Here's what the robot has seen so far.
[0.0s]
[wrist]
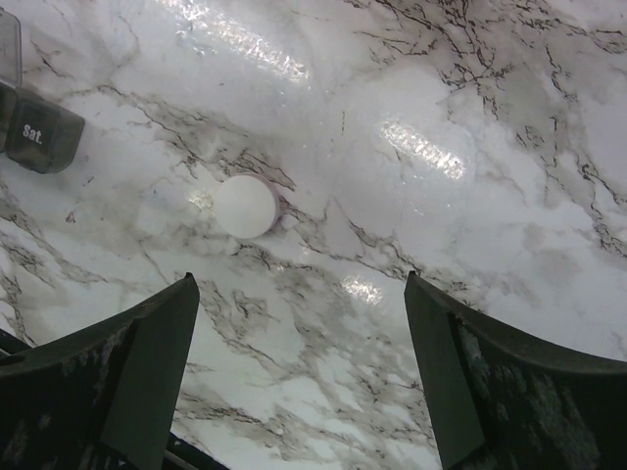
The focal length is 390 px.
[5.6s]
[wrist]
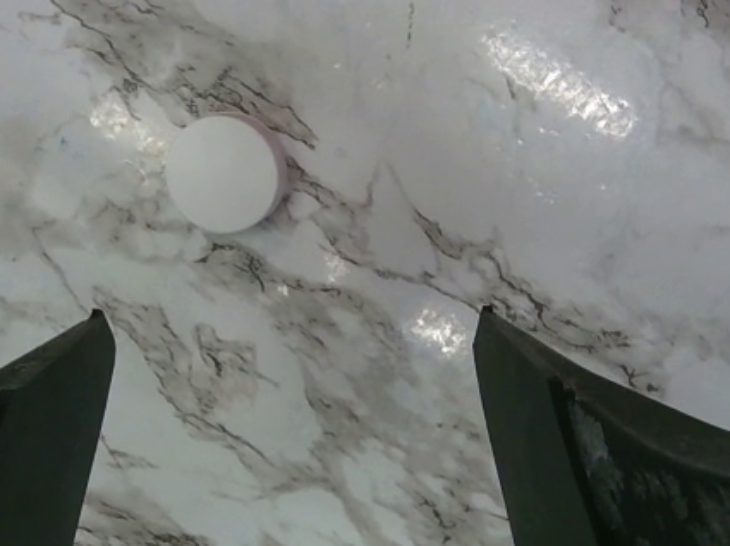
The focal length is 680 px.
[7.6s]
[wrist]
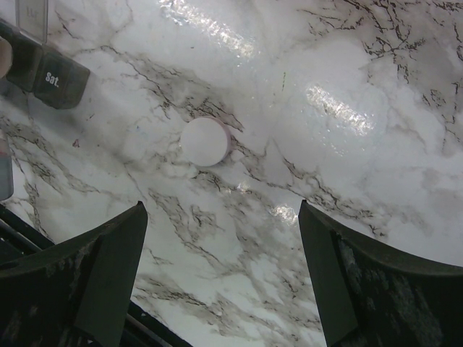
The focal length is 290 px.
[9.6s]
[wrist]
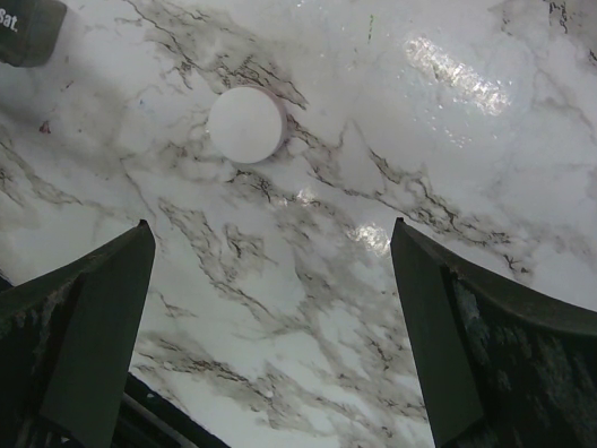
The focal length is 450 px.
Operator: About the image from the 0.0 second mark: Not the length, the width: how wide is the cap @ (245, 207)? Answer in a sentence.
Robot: My estimate is 1.5 in.
